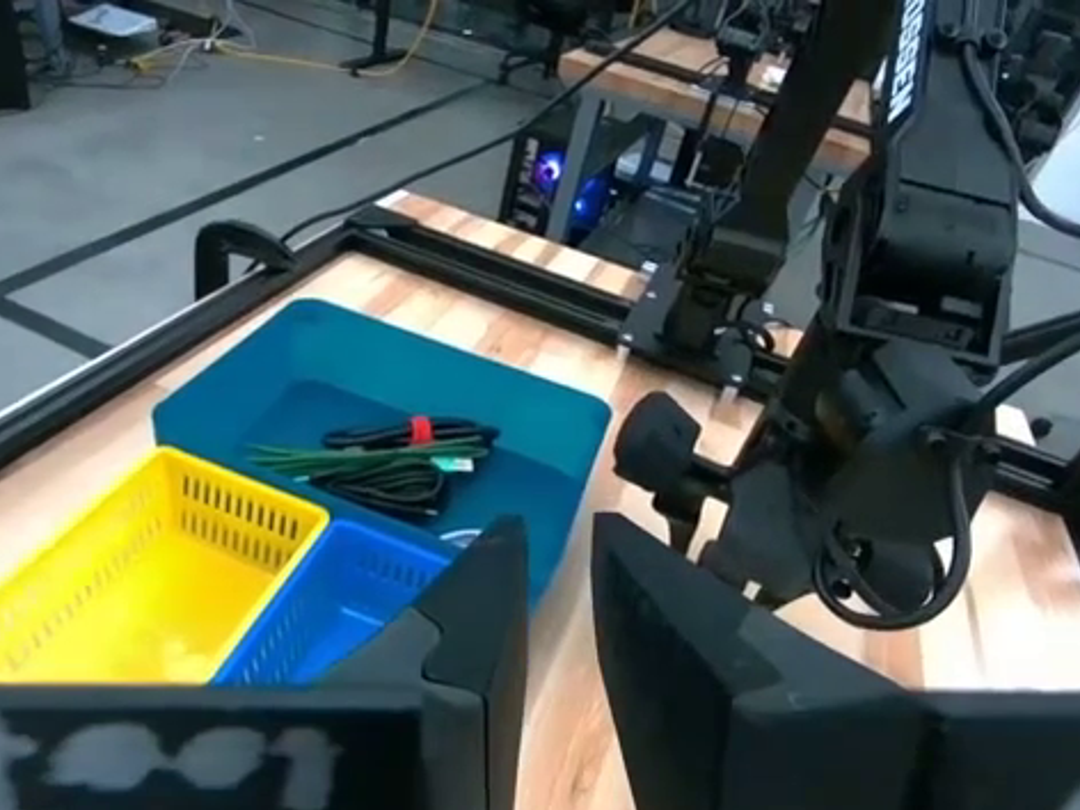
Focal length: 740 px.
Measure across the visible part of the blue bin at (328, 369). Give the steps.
Real size ≈ 26.6 cm
Opposite edges: (224, 354), (577, 506)
Size in the image = sqrt((577 - 224)^2 + (506 - 354)^2) = 384 px
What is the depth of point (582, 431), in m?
0.545
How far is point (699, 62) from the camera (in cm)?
212.0
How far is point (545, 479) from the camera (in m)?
0.553
